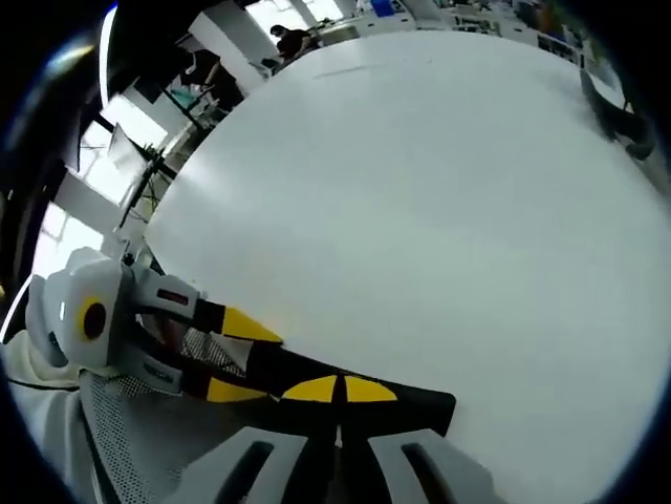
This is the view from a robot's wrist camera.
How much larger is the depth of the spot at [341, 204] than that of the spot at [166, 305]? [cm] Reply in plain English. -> Depth difference is 7 cm.
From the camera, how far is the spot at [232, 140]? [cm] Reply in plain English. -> Looks like 42 cm.
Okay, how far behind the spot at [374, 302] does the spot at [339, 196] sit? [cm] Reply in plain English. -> About 5 cm further away.
